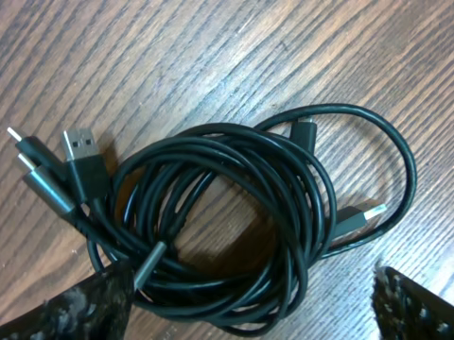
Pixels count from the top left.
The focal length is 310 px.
If I put my fingers on the left side of the flat silver USB plug near (x=81, y=149), from the camera's view, are they between the flat silver USB plug near (x=81, y=149) and the silver-tipped plug near (x=361, y=216)? no
A person stands opposite the camera, facing it. Is 'reach left from the flat silver USB plug near (x=81, y=149)' the right advice for getting the silver-tipped plug near (x=361, y=216)? yes
